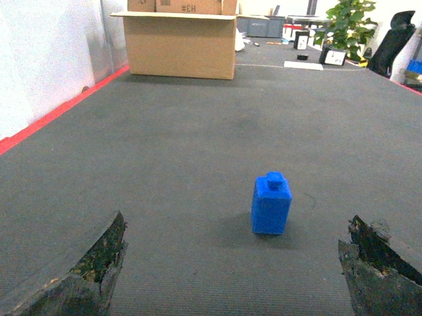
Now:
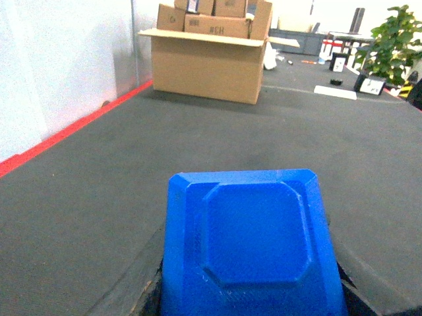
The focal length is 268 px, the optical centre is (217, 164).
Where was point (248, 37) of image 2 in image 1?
[220, 13]
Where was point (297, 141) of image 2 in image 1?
[277, 105]
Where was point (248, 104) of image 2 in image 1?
[225, 79]
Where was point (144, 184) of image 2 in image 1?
[145, 148]
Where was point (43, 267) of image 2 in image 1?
[69, 219]
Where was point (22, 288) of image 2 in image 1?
[56, 236]
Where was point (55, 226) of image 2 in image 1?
[70, 188]
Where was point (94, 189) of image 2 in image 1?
[98, 157]
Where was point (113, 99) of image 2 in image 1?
[91, 84]
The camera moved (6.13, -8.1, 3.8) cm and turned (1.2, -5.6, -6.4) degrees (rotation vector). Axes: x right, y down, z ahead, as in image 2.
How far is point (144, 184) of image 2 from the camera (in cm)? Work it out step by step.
In image 1: (145, 148)
Lens distortion: small
Without the rotation = (145, 148) rotated by (-1.2, 5.6, 6.4) degrees = (174, 148)
Shift in y = 148 - 184 = -36 px
Pixels from centre = 148 - 164 = -16 px
Depth = (focal length * move down - pixels from centre * move ahead) / shift = (268 * (-8.1) - (-16) * 3.8) / (-36) = (-2170.8 - (-60.8)) / (-36) = -2110 / (-36) = 58.6 cm
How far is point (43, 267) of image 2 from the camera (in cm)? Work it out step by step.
In image 1: (69, 219)
Lens distortion: small
Without the rotation = (69, 219) rotated by (-1.2, 5.6, 6.4) degrees = (96, 207)
Shift in y = 207 - 267 = -60 px
Pixels from centre = 207 - 164 = 43 px
Depth = (focal length * move down - pixels from centre * move ahead) / shift = (268 * (-8.1) - 43 * 3.8) / (-60) = (-2170.8 - 163.4) / (-60) = -2334.2 / (-60) = 38.9 cm
